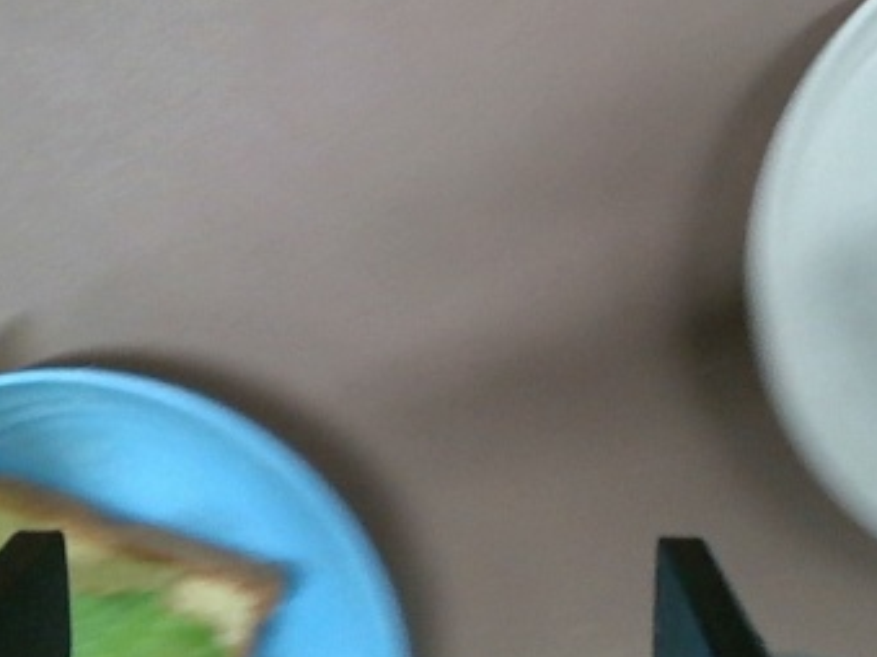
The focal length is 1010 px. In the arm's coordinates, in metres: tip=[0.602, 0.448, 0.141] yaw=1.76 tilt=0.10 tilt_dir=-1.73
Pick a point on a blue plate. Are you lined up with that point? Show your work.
Blue plate: at (140, 448)
Going straight down, the gripper lands at: (444, 352)
Offset right in the image ≈ -0.092 m
Offset up in the image ≈ -0.027 m
Image right, in the arm's axes = (cos(yaw), sin(yaw)) = (cos(1.76), sin(1.76)) = (-0.188, 0.982)
Image up, in the arm's axes = (-sin(yaw), cos(yaw)) = (-0.982, -0.188)
Move = offset right × image right + offset up × image up = -0.092 × (-0.188, 0.982) + (-0.027) × (-0.982, -0.188) = (0.044, -0.085) m
Goal = tip + move = (0.602, 0.448) + (0.044, -0.085) = (0.646, 0.363) m
Length of the move = √(0.044² + (-0.085)²) = 0.096 m
Lined up (within 0.02 m)? 0.096 ≥ 0.02, so no
